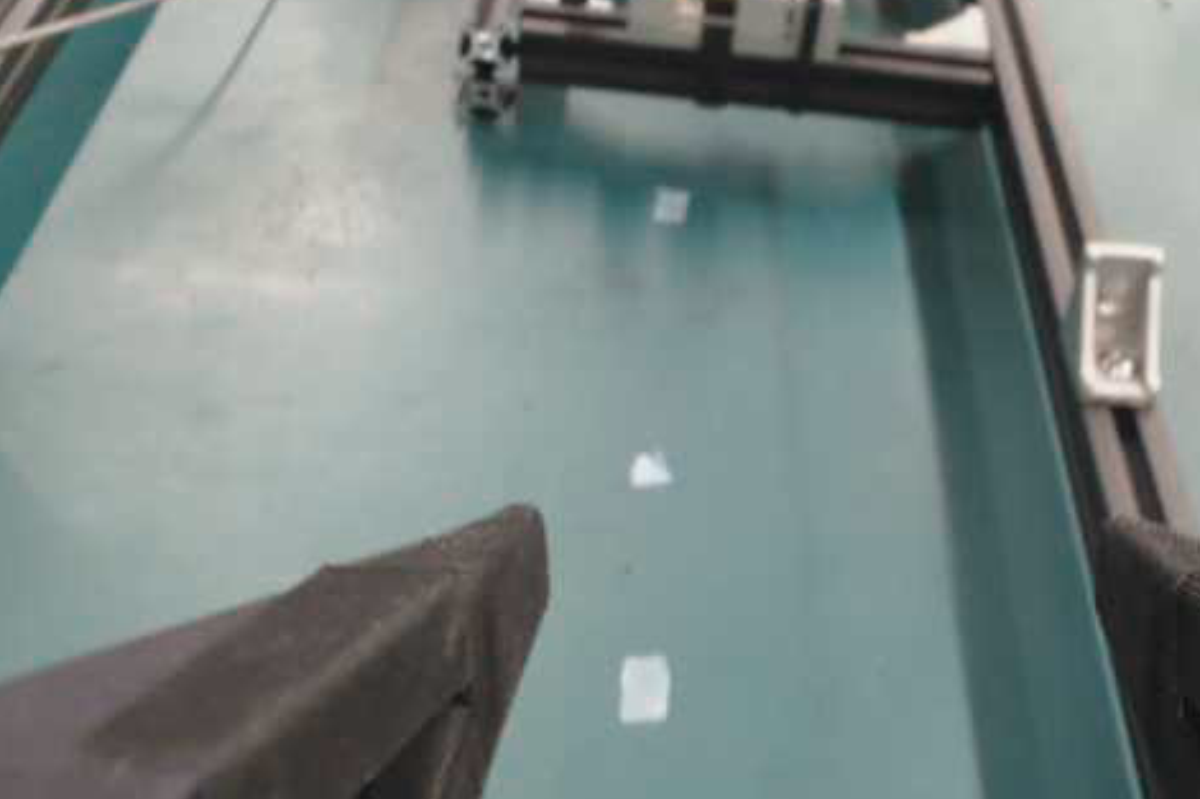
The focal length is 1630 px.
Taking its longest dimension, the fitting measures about 39 mm.
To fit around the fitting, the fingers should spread 20 mm.
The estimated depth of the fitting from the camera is 399 mm.
